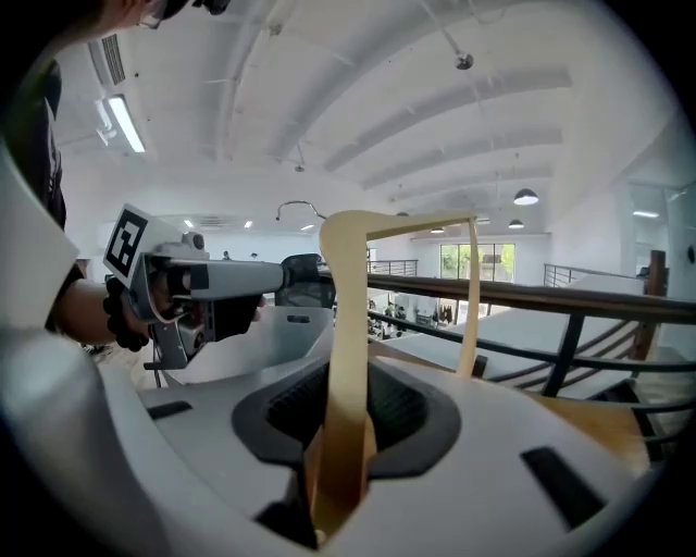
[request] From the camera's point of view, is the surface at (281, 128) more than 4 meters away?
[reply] No
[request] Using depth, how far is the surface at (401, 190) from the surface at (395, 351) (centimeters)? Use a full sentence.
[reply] The 3D distance between the surface at (401, 190) and the surface at (395, 351) comes to 583.1 centimeters.
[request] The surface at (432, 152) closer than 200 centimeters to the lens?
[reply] No
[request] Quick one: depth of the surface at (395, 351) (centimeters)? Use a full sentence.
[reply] The surface at (395, 351) appears at a camera distance of 61.6 centimeters.
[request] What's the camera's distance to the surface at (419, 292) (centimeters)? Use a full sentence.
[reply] The surface at (419, 292) appears at a camera distance of 67.6 centimeters.
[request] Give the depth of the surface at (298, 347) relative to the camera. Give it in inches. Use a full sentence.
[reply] In this image, the depth of the surface at (298, 347) is roughly 19.1 inches.
